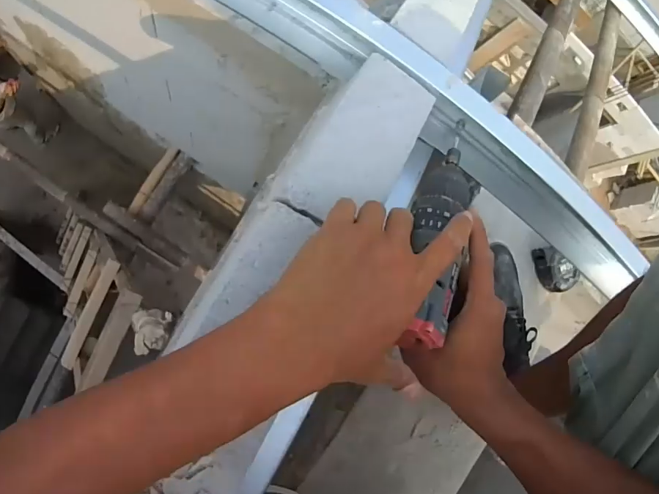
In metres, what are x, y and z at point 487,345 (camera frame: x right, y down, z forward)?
(0.117, 0.073, 0.313)

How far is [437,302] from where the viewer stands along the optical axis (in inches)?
12.00

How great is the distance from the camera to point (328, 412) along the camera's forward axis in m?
0.636

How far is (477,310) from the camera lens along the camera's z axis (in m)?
0.317

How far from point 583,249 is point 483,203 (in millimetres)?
197

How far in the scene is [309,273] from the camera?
9.39 inches

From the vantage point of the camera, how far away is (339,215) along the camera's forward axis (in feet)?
0.951

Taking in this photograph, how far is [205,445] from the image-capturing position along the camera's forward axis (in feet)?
0.633

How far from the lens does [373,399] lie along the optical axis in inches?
23.87

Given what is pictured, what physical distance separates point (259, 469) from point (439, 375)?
15.9cm

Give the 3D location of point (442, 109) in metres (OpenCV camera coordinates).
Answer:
(0.124, -0.148, 0.464)

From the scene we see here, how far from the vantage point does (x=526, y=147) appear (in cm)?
42.5

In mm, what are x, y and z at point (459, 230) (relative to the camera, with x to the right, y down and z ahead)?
(86, -10, 291)

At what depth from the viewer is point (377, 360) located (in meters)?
0.252

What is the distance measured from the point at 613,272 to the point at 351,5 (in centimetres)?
48.0

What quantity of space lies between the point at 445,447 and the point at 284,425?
1.324ft
